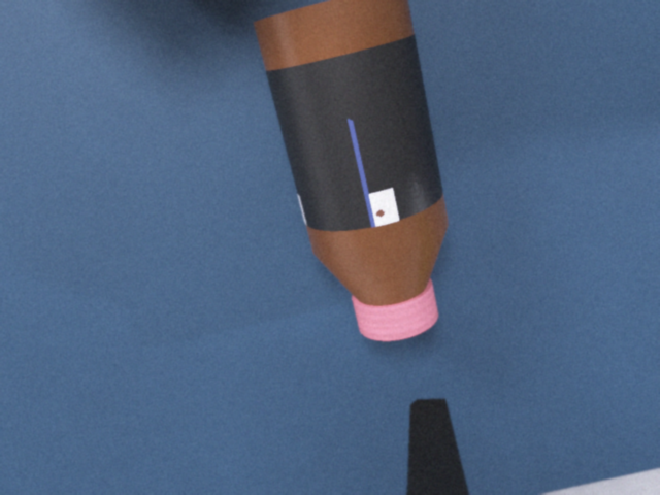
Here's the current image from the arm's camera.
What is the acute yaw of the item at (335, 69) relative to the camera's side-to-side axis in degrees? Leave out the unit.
77
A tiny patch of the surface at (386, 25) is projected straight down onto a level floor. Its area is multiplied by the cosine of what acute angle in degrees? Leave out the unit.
32
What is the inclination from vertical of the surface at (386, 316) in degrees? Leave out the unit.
69
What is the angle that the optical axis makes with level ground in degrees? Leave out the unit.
71
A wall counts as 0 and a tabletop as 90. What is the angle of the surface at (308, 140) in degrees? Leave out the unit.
46
